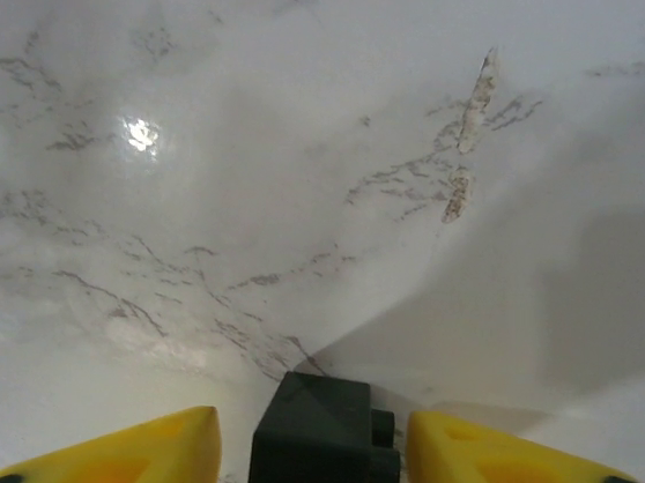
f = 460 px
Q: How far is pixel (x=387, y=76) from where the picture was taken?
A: 10 cm
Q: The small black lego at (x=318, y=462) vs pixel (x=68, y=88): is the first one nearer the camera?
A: yes
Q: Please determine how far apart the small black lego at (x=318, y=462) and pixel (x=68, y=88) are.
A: 10 cm
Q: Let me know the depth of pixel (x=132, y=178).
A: 10 cm
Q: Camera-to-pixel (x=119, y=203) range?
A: 10 cm
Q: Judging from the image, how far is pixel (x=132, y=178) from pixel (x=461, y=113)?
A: 7 cm
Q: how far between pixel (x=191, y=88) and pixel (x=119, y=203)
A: 3 cm
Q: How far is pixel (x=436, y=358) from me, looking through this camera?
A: 10 cm
